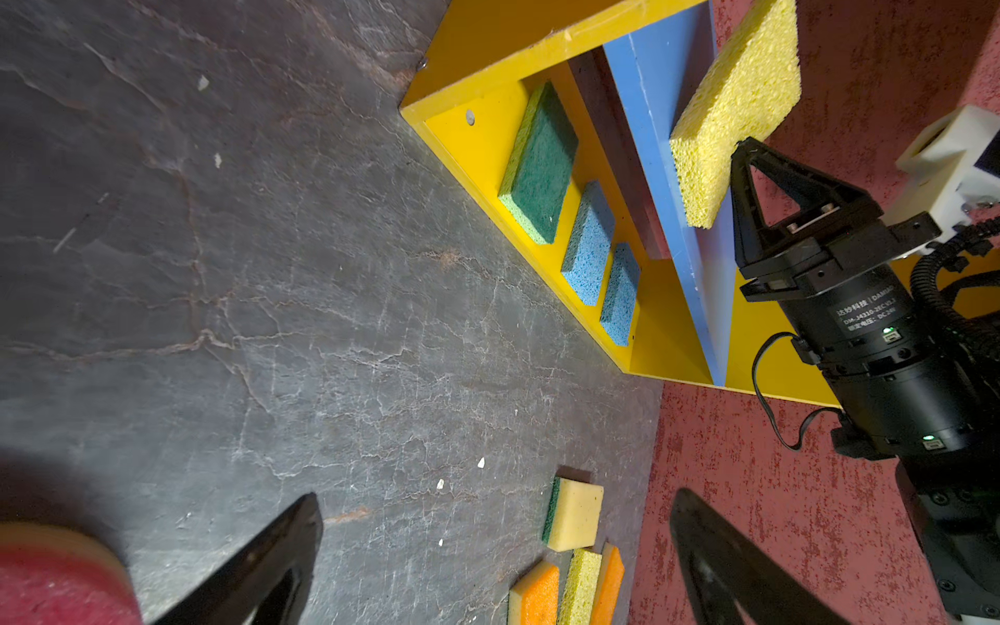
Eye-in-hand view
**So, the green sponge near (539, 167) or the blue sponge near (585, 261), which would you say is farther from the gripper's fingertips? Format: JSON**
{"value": "blue sponge"}

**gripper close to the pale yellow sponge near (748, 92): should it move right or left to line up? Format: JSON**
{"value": "right"}

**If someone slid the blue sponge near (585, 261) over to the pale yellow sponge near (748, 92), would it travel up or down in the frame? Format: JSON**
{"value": "up"}

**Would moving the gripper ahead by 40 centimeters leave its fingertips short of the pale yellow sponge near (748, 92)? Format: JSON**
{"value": false}

